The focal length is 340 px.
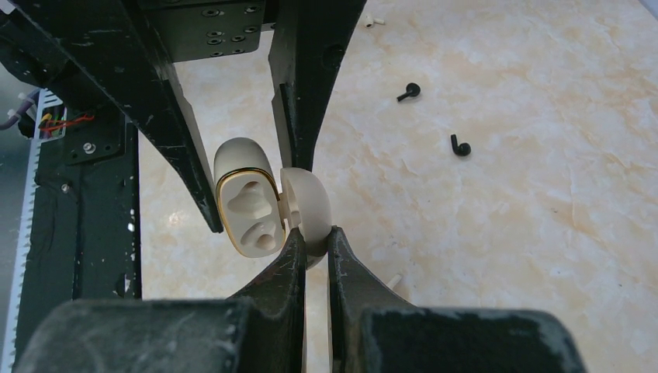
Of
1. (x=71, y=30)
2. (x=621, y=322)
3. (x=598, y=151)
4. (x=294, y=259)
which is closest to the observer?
(x=71, y=30)

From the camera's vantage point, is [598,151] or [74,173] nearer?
[598,151]

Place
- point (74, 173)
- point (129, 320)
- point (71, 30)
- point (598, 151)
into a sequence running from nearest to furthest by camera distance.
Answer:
point (129, 320)
point (71, 30)
point (598, 151)
point (74, 173)

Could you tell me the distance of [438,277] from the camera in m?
0.33

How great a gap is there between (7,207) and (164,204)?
188 millimetres

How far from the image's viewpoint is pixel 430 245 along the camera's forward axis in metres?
0.34

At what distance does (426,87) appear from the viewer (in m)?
0.42

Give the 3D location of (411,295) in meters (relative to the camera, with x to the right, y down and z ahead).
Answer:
(0.080, 0.104, 0.326)

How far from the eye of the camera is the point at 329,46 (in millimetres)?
104

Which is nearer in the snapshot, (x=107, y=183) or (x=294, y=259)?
(x=294, y=259)

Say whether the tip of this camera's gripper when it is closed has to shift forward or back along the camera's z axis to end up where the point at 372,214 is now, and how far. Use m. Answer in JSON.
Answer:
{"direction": "forward", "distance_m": 0.213}

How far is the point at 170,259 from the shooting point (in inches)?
14.00

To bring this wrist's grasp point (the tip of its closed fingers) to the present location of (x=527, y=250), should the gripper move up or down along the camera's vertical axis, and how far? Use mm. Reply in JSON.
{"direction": "down", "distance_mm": 42}

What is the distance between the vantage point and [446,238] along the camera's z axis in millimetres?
346

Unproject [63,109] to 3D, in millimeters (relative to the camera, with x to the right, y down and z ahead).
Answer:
(-357, -107, 445)

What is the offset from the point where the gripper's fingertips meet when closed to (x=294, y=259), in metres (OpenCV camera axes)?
(-0.007, 0.001, -0.046)

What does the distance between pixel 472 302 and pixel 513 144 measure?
18.9 cm

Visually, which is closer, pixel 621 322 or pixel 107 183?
pixel 621 322

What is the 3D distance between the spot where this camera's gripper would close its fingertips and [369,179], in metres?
0.24

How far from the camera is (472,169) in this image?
1.232 ft

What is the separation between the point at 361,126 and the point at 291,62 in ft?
1.00

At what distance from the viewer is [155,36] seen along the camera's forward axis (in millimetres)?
99

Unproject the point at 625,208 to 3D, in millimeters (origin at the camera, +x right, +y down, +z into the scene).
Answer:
(310, 21, 347)

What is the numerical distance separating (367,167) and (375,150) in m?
0.02

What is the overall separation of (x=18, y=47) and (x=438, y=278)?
47.1 centimetres

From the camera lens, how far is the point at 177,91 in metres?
0.11

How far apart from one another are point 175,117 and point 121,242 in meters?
0.32
